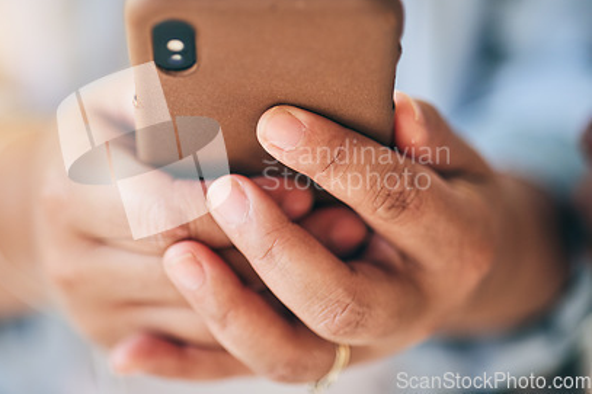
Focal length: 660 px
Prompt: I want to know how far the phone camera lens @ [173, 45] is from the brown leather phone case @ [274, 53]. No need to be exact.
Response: The distance is about 1 inch.

